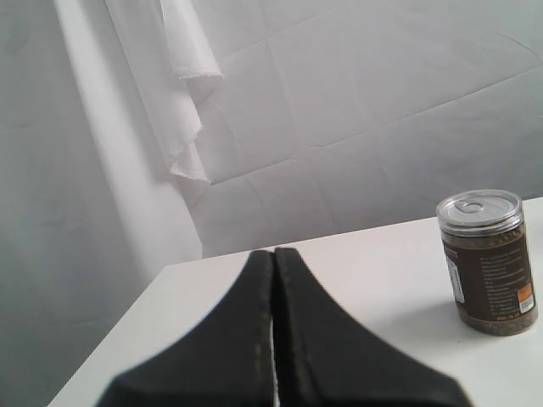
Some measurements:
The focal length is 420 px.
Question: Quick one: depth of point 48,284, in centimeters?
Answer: I'd say 88.6cm.

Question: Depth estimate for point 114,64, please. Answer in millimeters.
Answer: 709mm from the camera.

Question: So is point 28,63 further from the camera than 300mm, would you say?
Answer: yes

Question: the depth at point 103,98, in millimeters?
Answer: I'd estimate 711mm.

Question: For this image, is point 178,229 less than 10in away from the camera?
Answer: no

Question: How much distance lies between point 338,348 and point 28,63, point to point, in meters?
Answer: Approximately 0.825m.

